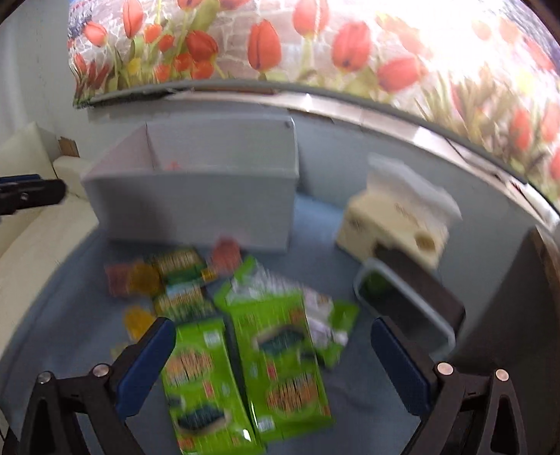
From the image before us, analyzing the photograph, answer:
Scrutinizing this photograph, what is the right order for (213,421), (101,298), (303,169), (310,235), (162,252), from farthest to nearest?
(303,169) → (310,235) → (162,252) → (101,298) → (213,421)

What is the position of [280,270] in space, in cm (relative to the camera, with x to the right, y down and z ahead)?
(0.0, 5.4, 29.7)

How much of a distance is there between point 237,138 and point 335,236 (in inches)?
9.59

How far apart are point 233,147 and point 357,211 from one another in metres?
0.258

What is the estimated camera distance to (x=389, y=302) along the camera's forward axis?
235 millimetres

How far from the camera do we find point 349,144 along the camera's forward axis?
0.416m

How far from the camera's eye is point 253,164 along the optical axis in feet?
1.440

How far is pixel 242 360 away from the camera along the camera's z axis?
0.189 m

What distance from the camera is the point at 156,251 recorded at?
0.980 ft

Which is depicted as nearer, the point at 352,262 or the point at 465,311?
the point at 465,311

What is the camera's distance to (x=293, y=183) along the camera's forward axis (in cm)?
24.4

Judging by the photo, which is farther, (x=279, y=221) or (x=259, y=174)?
(x=279, y=221)

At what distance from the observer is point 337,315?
240mm

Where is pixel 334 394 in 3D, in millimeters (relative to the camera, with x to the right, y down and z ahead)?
(57, 163, 187)

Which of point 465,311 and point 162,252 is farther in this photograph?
point 162,252

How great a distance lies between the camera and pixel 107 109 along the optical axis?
0.559 m

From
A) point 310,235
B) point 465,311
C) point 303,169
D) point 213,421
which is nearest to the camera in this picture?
point 213,421

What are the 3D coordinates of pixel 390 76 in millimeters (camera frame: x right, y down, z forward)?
(171, -237, 282)

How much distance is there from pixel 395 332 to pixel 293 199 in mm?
194

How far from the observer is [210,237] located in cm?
30.0

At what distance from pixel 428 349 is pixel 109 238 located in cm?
46.7

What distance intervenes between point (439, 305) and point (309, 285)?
0.515 ft

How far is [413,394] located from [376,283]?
19.7 cm
